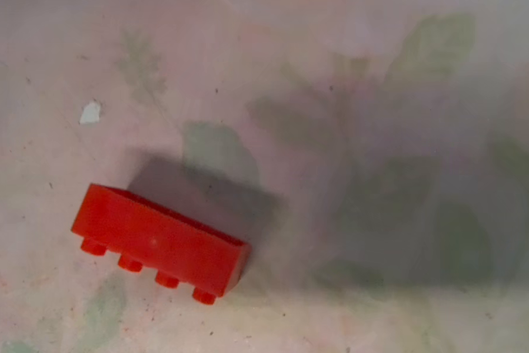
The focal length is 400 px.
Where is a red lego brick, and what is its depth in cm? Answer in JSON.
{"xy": [122, 223], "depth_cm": 15.1}
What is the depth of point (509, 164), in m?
0.191
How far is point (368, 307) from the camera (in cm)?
18.3
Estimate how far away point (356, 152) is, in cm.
18.9
